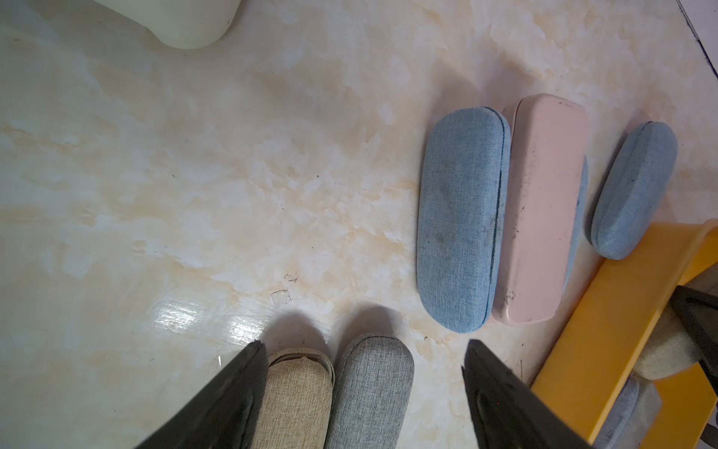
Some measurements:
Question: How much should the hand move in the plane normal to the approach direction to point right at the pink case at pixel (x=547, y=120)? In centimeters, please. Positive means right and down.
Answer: (12.9, -6.6)

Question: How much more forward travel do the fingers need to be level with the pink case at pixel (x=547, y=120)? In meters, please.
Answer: 0.120

